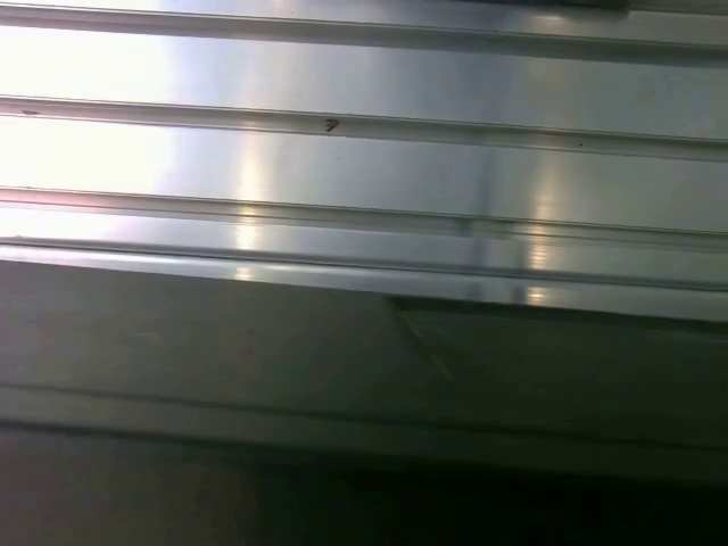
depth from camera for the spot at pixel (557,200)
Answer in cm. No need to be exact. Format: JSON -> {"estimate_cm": 21}
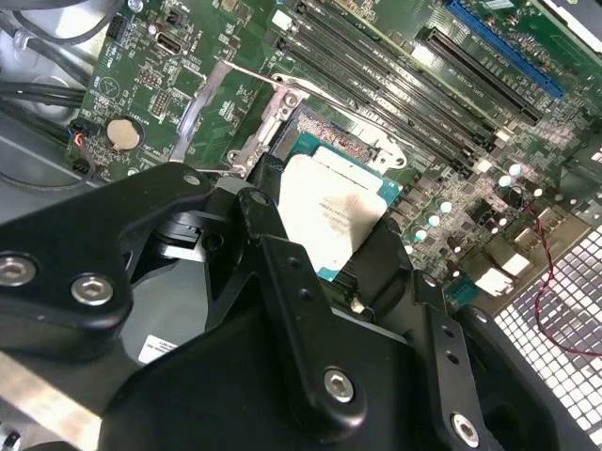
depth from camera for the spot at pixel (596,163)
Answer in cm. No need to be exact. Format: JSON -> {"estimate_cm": 23}
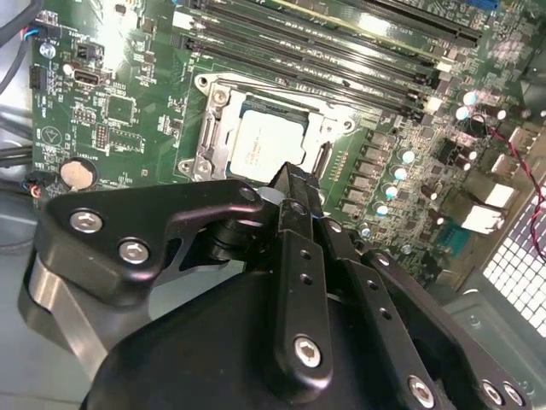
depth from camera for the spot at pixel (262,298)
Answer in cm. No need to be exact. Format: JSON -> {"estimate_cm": 8}
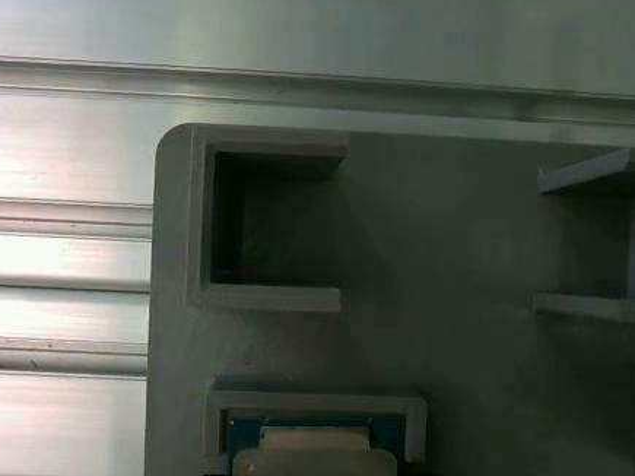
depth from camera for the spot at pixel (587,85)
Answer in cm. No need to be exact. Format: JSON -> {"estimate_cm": 18}
